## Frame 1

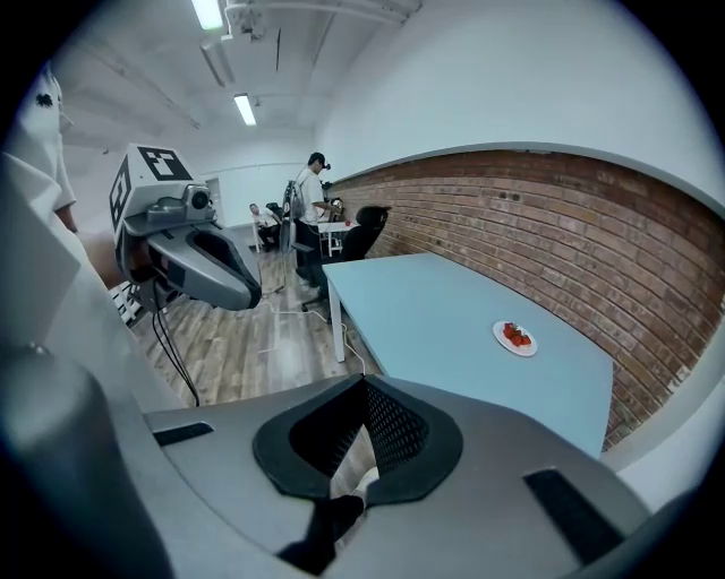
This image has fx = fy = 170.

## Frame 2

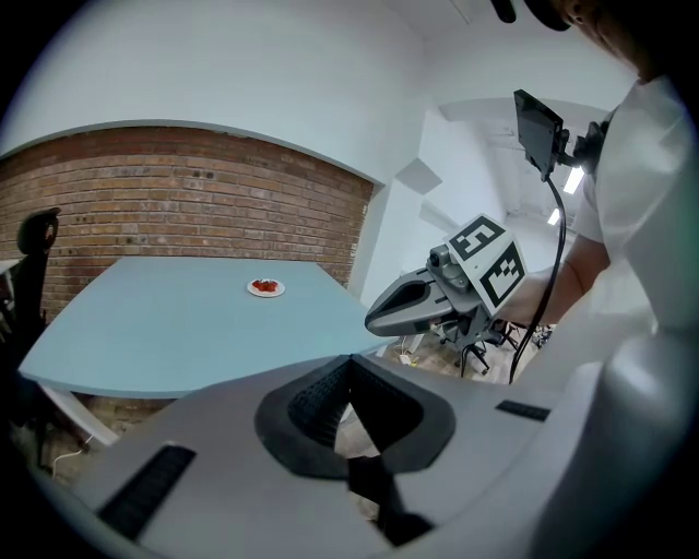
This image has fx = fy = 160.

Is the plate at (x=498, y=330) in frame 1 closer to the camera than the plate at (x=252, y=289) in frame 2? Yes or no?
Yes.
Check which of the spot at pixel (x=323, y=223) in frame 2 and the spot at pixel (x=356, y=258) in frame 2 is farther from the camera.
The spot at pixel (x=356, y=258) in frame 2.
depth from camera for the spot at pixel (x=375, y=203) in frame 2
118.4 cm.
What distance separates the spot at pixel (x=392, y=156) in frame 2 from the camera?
100.8 cm.
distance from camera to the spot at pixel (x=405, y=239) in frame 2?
134.7 cm.
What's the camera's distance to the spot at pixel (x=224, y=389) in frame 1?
91.0 cm.
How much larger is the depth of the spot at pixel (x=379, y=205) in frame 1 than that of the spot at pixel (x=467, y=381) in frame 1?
142.8 cm.
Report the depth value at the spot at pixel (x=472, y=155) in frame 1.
71.5 cm.
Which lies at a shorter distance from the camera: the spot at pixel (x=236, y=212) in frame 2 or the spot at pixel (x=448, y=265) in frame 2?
The spot at pixel (x=448, y=265) in frame 2.
